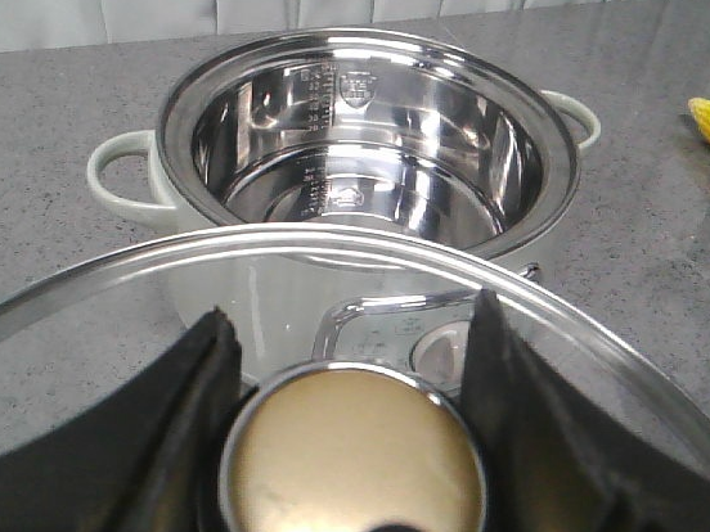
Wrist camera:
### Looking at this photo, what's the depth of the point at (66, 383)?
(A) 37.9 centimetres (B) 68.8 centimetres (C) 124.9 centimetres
A

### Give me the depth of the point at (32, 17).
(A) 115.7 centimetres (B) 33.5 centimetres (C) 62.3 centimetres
C

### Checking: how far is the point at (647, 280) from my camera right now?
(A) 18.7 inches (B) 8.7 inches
A

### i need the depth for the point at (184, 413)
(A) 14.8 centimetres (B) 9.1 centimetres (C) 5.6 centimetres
B

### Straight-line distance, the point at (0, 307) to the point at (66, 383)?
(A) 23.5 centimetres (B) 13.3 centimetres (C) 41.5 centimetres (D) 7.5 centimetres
A

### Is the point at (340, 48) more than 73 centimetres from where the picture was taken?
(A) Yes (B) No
B

